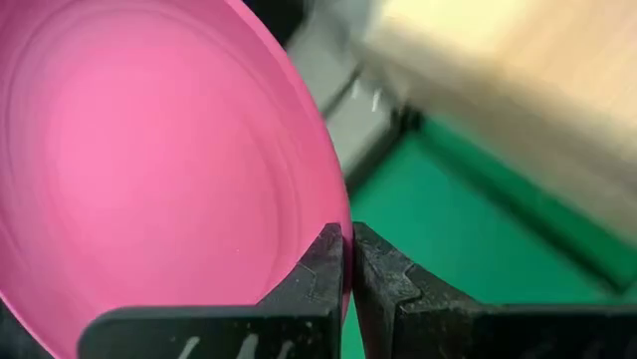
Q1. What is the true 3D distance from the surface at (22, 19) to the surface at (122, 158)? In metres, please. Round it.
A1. It's about 0.07 metres.

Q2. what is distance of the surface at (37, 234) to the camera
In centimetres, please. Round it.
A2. Close to 17 centimetres.

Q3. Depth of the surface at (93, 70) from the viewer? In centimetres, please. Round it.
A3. Roughly 14 centimetres from the viewpoint.

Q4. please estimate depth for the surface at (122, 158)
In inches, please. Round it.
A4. Looks like 6 inches.

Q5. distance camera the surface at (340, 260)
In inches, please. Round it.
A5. Depth: 3 inches.

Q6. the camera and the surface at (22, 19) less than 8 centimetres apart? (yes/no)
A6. No

